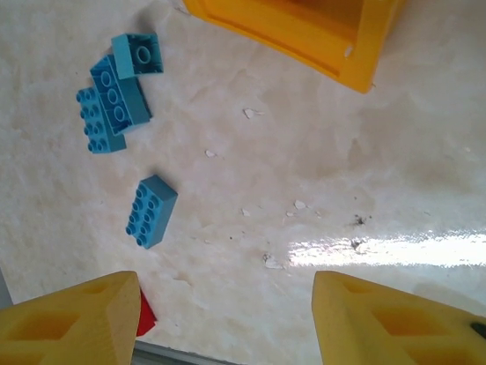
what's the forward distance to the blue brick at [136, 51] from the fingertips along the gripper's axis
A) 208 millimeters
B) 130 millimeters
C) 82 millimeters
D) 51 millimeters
A
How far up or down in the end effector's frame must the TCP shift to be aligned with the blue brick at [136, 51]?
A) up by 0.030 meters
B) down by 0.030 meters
A
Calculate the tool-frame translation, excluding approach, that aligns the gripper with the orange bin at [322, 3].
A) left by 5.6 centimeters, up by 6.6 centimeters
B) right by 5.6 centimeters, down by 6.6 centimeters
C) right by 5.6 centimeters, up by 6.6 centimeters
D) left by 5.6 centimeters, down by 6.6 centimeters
C
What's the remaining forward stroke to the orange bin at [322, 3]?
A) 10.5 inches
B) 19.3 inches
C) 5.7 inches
C
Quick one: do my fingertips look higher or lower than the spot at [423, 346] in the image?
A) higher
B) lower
A
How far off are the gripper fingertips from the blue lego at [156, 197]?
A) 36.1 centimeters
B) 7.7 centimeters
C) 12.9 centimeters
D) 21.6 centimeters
D
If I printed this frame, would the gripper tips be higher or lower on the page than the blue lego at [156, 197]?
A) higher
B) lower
B
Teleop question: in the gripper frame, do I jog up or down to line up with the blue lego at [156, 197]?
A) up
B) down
B
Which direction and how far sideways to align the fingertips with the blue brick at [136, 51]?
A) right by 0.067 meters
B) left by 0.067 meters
B
